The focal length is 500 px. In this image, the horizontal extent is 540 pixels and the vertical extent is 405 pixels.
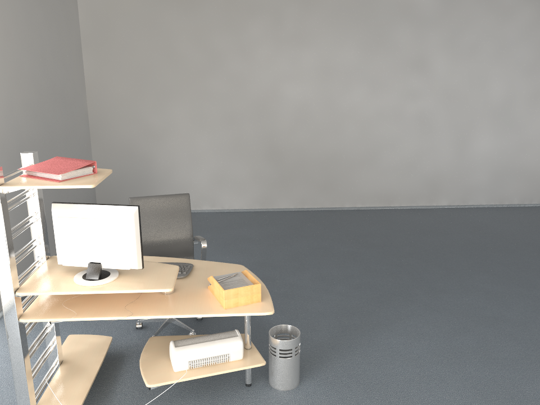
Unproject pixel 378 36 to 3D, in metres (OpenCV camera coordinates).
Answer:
(1.49, -2.28, 6.84)

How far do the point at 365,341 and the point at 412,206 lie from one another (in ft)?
13.2

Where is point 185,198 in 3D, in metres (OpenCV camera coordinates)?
(-0.69, -0.03, 4.09)

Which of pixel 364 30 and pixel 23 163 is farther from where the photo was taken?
pixel 364 30

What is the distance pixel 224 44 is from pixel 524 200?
5.04m

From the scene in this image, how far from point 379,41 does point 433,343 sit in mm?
4474

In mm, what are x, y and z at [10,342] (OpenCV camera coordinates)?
(-1426, 771, 2729)

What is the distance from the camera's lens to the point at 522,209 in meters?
7.41

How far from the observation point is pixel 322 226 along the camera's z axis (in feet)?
21.8

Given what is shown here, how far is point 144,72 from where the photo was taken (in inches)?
266

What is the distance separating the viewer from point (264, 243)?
19.7ft

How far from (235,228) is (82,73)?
2.91 m

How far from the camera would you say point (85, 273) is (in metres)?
2.87

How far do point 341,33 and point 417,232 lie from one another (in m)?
2.87

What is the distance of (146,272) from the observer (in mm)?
2914

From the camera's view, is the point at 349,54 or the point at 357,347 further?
the point at 349,54

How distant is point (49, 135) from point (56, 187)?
3.30m

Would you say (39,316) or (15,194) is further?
(15,194)

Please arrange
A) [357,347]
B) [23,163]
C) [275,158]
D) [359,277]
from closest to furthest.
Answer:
1. [23,163]
2. [357,347]
3. [359,277]
4. [275,158]

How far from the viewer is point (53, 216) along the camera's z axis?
281 cm

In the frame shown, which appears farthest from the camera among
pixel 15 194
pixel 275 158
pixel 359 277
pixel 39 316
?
pixel 275 158

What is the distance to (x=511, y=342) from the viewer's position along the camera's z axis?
3.84 meters

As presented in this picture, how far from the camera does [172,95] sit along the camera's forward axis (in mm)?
6871
